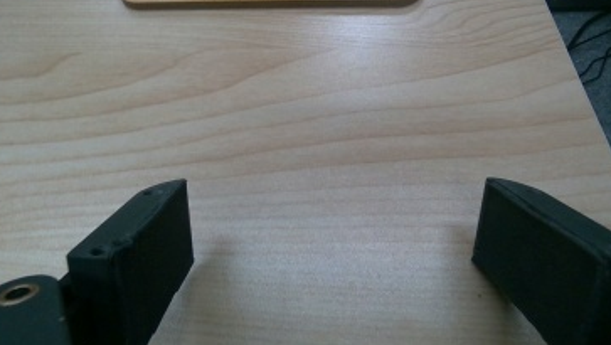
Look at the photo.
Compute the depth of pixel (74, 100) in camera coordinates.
Roughly 14.0 centimeters from the viewpoint.

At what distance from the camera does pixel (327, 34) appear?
Its depth is about 15.0 centimeters.

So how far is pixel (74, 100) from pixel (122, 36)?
About 3.7 centimeters apart.

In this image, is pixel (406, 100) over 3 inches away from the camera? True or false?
True

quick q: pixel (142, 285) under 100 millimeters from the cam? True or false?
True

